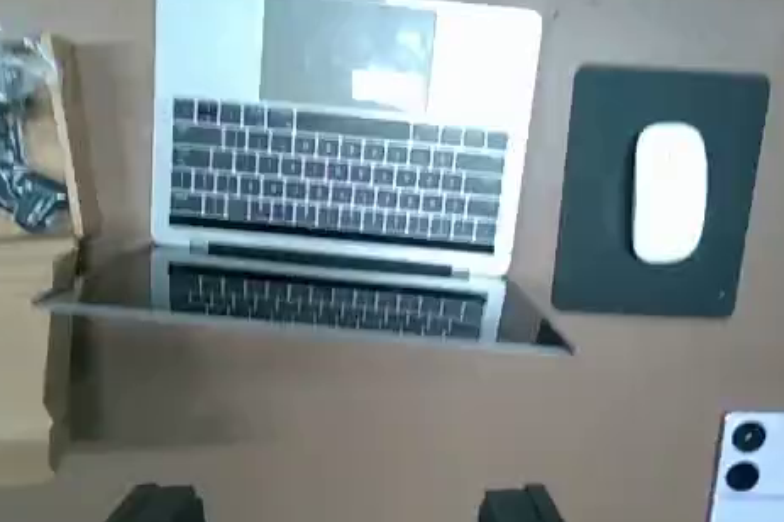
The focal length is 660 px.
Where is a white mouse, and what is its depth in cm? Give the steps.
Location: (668, 188)
Endpoints: (669, 122), (669, 263)
Apparent size = 263 - 122 = 141 px
Actual size ≈ 11.5 cm
Distance = focal length * actual size / apparent size = 660 * 11.5 / 141 = 53.8 cm
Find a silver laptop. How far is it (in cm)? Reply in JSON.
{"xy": [346, 163], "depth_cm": 53.9}
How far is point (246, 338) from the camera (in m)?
0.573
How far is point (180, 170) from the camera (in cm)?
53.9
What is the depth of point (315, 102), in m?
0.528
